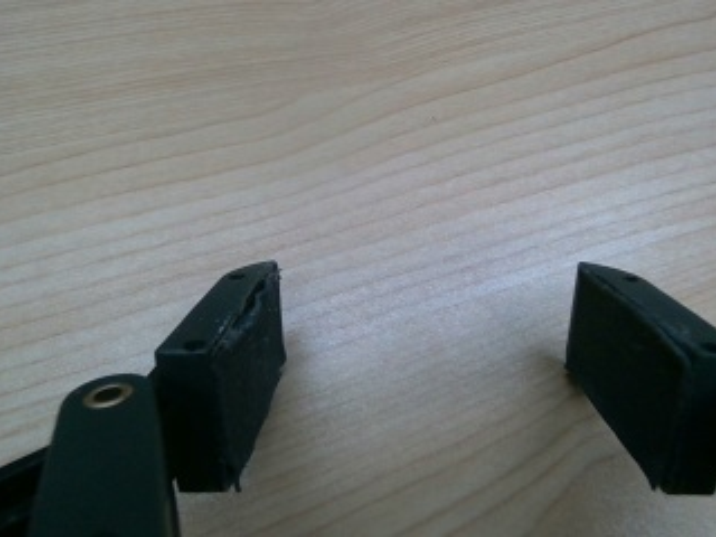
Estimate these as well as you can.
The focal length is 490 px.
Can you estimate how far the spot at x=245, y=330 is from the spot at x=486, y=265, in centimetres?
It comes to 6.7 cm.
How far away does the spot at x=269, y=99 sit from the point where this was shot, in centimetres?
It's about 14.9 cm away.
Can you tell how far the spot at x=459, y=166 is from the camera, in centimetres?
Somewhere near 13.4 cm.
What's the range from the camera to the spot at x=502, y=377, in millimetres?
Around 104 mm.
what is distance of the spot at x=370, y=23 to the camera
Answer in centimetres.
About 16.7 cm.
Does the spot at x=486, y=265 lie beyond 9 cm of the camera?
Yes.
